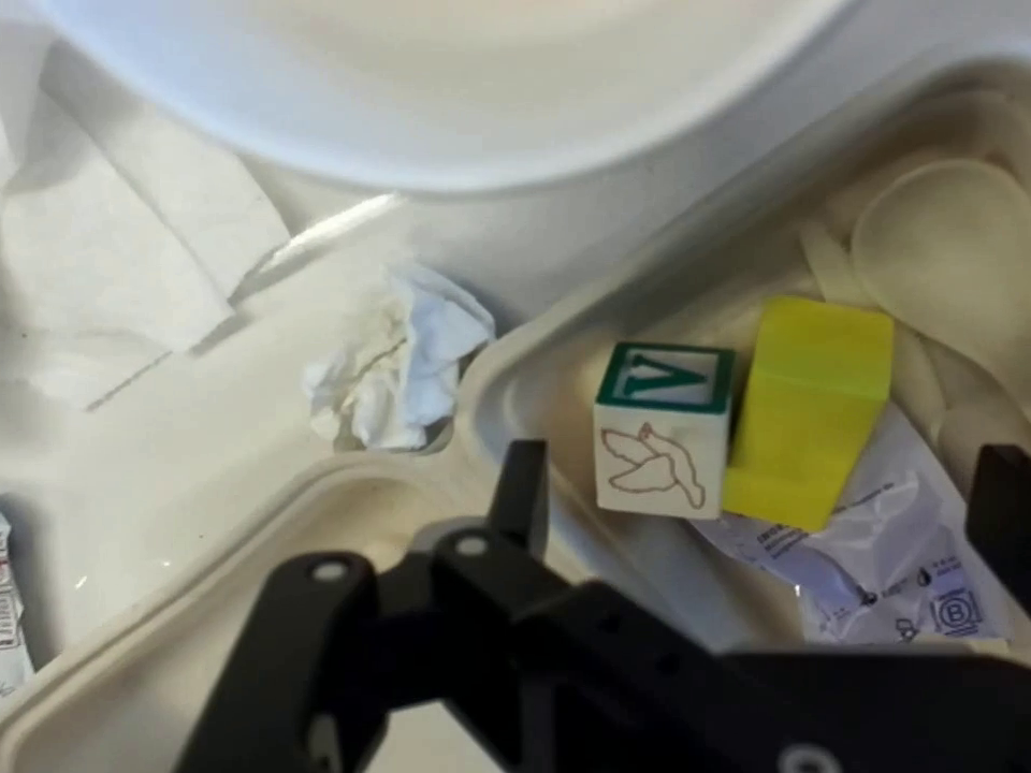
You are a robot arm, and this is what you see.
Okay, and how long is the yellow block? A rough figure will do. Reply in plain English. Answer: Roughly 5cm.
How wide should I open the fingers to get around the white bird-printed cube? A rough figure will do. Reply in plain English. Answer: I'd estimate 3cm.
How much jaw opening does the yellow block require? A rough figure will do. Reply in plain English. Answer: I'd put it at 3cm.
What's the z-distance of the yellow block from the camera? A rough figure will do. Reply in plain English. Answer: That's 17cm.
